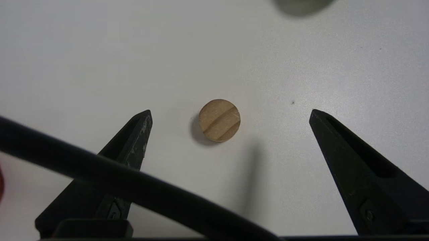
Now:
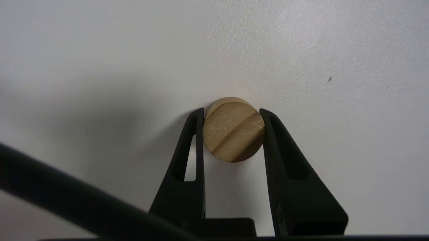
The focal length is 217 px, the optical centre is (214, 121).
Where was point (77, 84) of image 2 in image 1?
[124, 91]
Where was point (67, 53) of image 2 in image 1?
[123, 72]
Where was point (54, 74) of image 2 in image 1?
[111, 84]
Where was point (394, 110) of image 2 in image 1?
hidden
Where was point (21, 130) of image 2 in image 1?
[80, 118]
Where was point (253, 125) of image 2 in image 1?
[232, 114]
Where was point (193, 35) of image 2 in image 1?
[200, 67]
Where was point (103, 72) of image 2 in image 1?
[141, 85]
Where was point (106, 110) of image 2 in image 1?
[137, 109]
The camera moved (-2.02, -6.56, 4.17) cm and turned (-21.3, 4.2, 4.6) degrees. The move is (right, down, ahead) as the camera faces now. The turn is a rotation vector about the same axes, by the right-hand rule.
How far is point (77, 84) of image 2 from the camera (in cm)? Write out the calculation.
Same point in image 1: (124, 91)
Lens distortion: small
Corrected for the turn = (124, 91) rotated by (21.3, -4.2, -4.6) degrees = (85, 7)
Parallax in y = 7 − 84 = -77 px
Pixels from centre = 7 − 121 = -114 px
Depth = (focal length × move down − pixels from centre × move ahead) ÷ parallax = (217 × (-6.56) − (-114) × 4.17) ÷ (-77) = (-1423.52 − (-475.38)) ÷ (-77) = -948.14 ÷ (-77) = 12.3 cm
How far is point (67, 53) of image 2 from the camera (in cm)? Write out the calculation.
Same point in image 1: (123, 72)
Lens distortion: small
Corrected for the turn = (123, 72) rotated by (21.3, -4.2, -4.6) degrees = (77, -19)
Parallax in y = -19 − 53 = -72 px
Pixels from centre = -19 − 121 = -140 px
Depth = (focal length × move down − pixels from centre × move ahead) ÷ parallax = (217 × (-6.56) − (-140) × 4.17) ÷ (-72) = (-1423.52 − (-583.8)) ÷ (-72) = -839.72 ÷ (-72) = 11.7 cm
